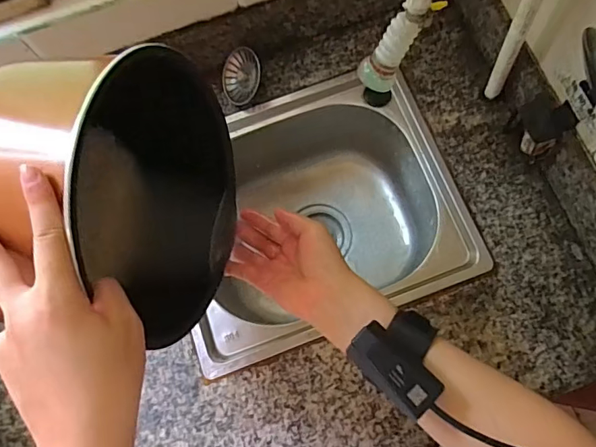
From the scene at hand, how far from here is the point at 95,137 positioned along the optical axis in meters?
0.484

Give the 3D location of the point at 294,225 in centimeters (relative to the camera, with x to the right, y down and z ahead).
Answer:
(-0.2, 0.2, 43.9)

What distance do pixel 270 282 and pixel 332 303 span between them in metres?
0.075

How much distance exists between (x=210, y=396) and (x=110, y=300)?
1.044ft

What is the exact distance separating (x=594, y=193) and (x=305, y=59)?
41.9cm

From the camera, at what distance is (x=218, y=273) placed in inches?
18.56

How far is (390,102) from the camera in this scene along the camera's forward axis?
0.656 meters

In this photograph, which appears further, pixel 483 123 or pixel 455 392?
pixel 483 123

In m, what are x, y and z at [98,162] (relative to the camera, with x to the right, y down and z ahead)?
(-0.197, -0.061, 0.486)

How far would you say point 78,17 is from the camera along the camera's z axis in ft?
1.851

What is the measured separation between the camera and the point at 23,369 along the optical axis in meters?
0.260

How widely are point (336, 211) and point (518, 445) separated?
52.5 cm

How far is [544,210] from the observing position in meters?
0.576

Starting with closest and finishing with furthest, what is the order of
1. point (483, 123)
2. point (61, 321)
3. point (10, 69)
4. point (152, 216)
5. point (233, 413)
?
point (61, 321), point (10, 69), point (152, 216), point (233, 413), point (483, 123)

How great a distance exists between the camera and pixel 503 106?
0.623 meters

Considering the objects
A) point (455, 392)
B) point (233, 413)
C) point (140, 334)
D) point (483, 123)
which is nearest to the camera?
point (140, 334)

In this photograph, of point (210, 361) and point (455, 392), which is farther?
point (210, 361)

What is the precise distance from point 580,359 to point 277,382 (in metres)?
0.357

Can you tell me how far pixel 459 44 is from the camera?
65.4 centimetres

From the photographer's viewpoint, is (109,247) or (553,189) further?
(553,189)

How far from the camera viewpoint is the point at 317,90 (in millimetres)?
672

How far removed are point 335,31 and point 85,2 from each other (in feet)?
1.062

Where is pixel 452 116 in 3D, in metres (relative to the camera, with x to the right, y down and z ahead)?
(0.213, -0.146, 0.628)
